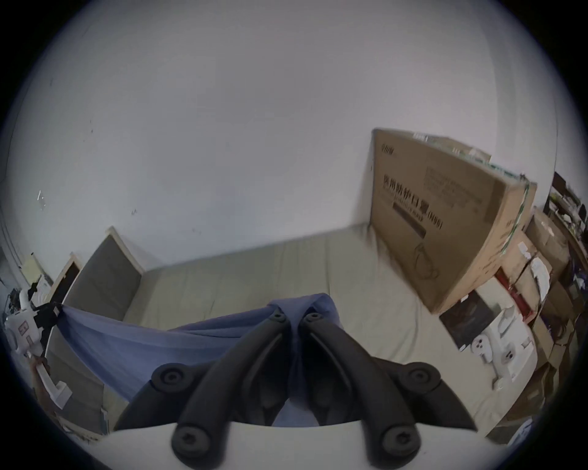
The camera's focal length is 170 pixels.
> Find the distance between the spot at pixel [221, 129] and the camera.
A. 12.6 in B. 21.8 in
B. 21.8 in
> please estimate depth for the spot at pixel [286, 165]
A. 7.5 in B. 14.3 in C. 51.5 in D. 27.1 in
D. 27.1 in
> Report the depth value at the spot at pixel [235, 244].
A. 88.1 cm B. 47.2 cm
A. 88.1 cm
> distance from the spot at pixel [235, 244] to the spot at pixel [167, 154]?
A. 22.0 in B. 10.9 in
A. 22.0 in
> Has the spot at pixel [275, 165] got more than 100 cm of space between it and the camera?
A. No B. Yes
A. No
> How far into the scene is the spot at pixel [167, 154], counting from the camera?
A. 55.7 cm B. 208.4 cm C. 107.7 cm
A. 55.7 cm
